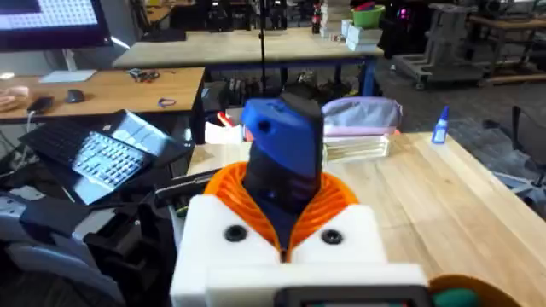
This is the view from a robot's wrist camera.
From the viewpoint of this photo, pixel (6, 147) is 2.22 meters away.
The z-distance from the camera to pixel (224, 124) is 1.19 meters.
Given pixel (54, 115) and pixel (345, 62), the farther one from the lens is pixel (345, 62).
Pixel (236, 114) appears at a camera distance of 1.22 meters.
